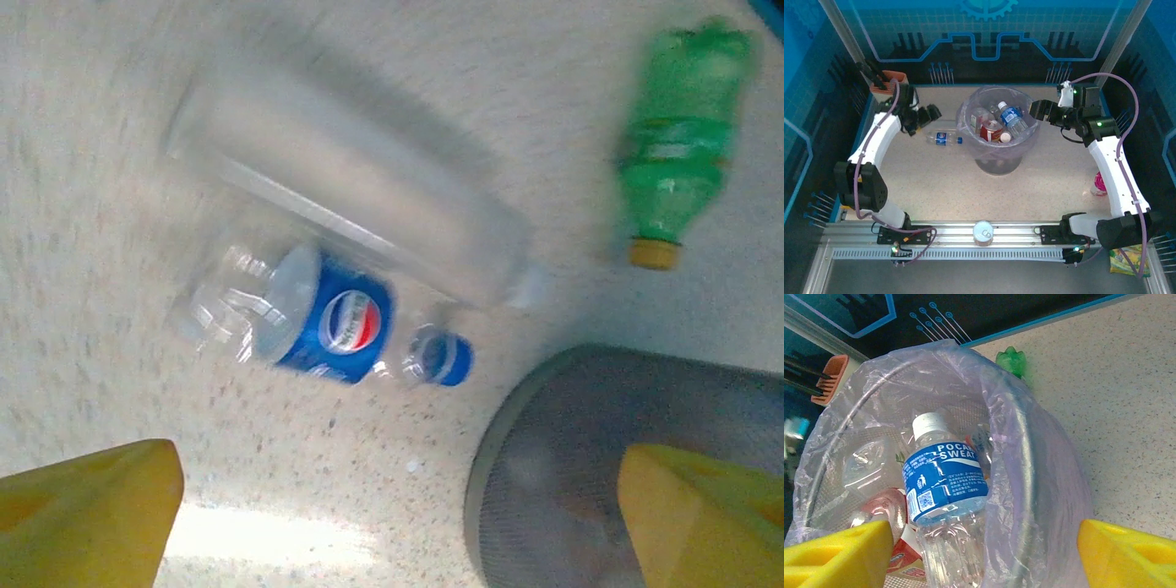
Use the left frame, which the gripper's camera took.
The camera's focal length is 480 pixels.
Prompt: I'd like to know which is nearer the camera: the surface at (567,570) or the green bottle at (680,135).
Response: the surface at (567,570)

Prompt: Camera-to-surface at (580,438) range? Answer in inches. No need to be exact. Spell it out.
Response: ten inches

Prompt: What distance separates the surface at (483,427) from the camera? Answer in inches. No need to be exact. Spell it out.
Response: thirteen inches

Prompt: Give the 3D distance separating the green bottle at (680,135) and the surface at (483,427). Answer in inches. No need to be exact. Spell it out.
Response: nine inches

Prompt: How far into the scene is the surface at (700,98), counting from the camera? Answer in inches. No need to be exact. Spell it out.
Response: twelve inches

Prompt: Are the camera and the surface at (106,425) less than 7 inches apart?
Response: no

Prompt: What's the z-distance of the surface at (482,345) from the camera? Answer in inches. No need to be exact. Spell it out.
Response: twelve inches

